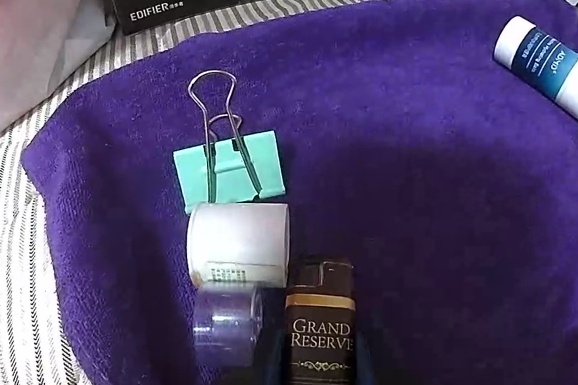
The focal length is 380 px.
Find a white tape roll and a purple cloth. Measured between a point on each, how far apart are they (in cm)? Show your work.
White tape roll: pixel (233, 240), depth ~ 11.7 cm
Purple cloth: pixel (428, 167), depth ~ 16.5 cm
Difference across the image ~ 8.3 cm
Depth difference = 16.5 - 11.7 = 4.8 cm
Total distance = sqrt(difference across the image**2 + depth difference**2) = sqrt(8.3**2 + 4.8**2) = 9.6 cm
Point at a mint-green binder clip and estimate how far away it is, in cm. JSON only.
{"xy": [236, 170], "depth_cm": 14.7}
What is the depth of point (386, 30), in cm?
18.9
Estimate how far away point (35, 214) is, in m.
0.159
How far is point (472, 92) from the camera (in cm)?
19.3
